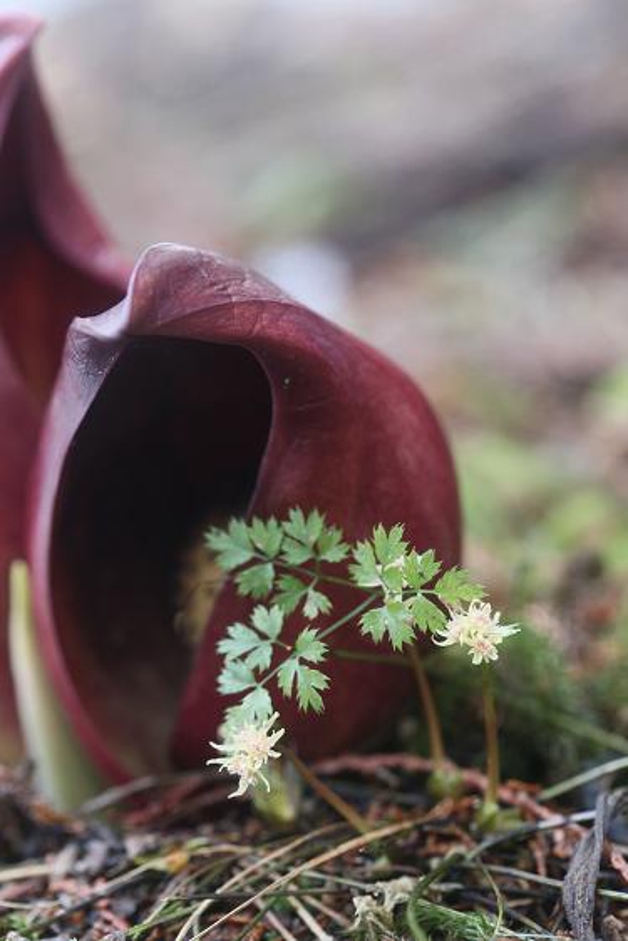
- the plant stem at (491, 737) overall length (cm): 2.2
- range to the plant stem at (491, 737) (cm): 26.5
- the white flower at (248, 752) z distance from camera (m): 0.239
